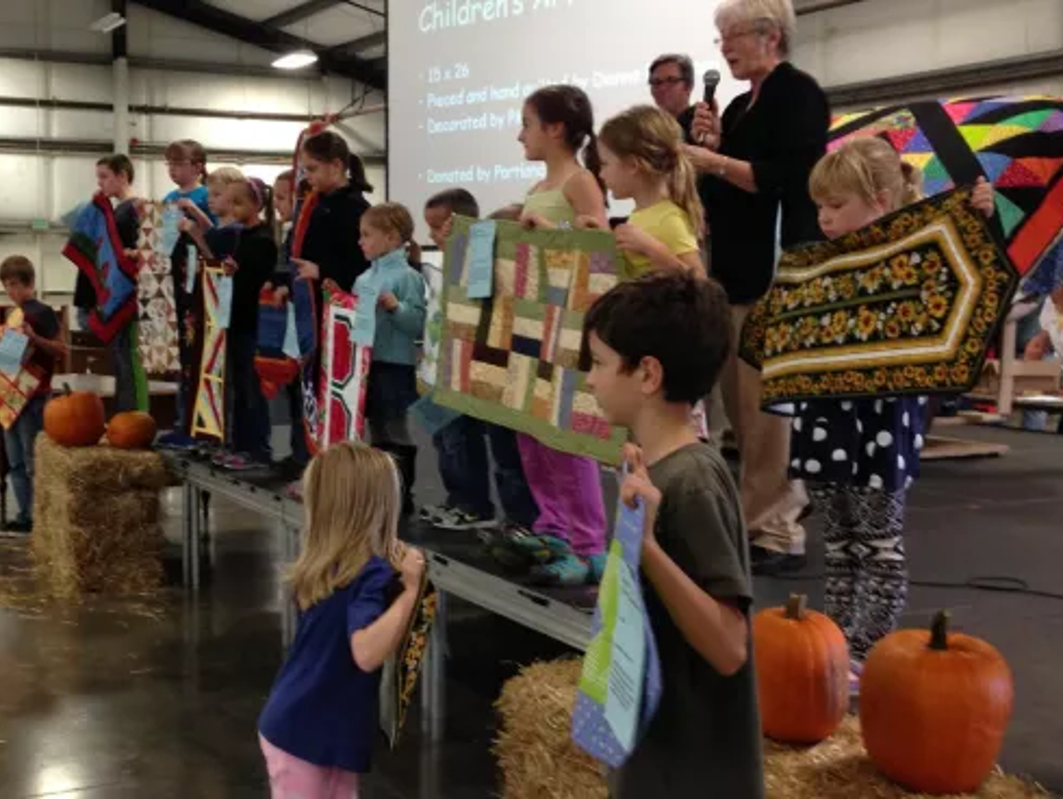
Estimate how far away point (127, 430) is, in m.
6.281
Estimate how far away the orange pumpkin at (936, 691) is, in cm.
230.5
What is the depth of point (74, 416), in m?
6.211
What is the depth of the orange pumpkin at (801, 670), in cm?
248.0
